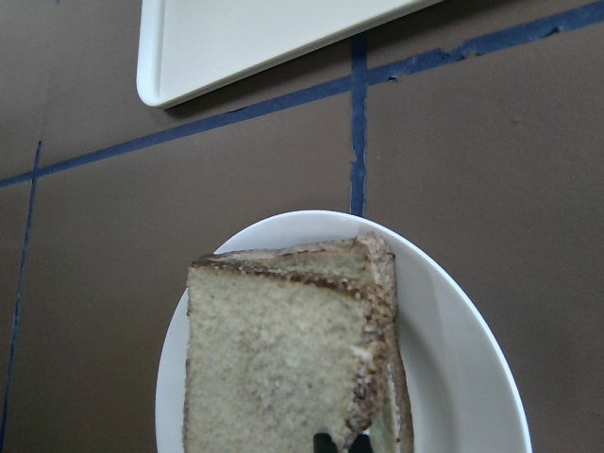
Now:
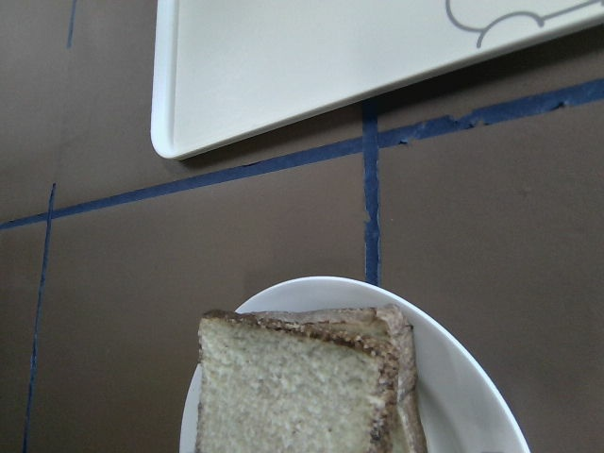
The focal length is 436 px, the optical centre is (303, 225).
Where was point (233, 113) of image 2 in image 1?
[220, 59]
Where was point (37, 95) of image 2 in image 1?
[24, 54]
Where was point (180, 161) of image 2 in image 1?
[166, 110]
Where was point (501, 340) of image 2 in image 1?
[486, 274]
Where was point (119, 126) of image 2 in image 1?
[105, 80]
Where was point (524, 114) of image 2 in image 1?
[517, 42]
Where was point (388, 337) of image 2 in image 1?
[368, 262]
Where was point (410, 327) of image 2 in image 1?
[392, 255]
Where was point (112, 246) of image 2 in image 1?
[96, 201]
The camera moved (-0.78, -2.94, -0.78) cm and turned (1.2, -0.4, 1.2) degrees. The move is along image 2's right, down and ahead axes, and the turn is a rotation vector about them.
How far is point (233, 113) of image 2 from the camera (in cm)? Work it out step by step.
Match in image 1: (220, 59)
Lens distortion: small
Corrected for the turn = (220, 59) rotated by (-1.2, 0.4, -1.2) degrees = (220, 71)
Disparity in y = 71 - 113 = -42 px
Pixels from centre = 71 - 225 = -154 px
Depth = (focal length · move down - pixels from centre · move ahead) / disparity = (436 · (-2.94) - (-154) · (-0.78)) / (-42) = (-1281.84 - 120.12) / (-42) = -1401.96 / (-42) = 33.4 cm
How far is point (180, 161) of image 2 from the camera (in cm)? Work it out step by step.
Match in image 1: (166, 110)
Lens distortion: small
Corrected for the turn = (166, 110) rotated by (-1.2, 0.4, -1.2) degrees = (168, 123)
Disparity in y = 123 - 161 = -38 px
Pixels from centre = 123 - 225 = -102 px
Depth = (focal length · move down - pixels from centre · move ahead) / disparity = (436 · (-2.94) - (-102) · (-0.78)) / (-38) = (-1281.84 - 79.56) / (-38) = -1361.4 / (-38) = 35.8 cm
